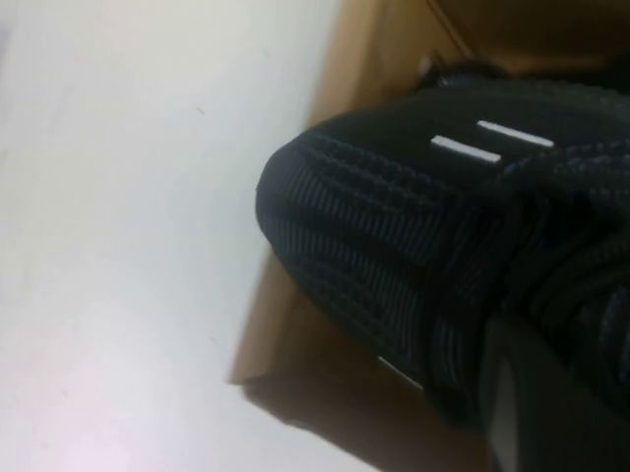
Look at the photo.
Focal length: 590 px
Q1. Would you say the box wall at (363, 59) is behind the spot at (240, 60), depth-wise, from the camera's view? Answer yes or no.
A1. no

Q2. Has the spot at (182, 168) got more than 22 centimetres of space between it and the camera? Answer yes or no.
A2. yes

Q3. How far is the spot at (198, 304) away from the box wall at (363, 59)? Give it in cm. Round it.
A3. 26 centimetres

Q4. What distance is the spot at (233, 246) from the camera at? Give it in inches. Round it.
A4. 18 inches

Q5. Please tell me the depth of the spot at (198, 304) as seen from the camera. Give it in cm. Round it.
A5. 47 centimetres

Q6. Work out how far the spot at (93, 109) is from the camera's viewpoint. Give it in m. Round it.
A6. 0.61 metres

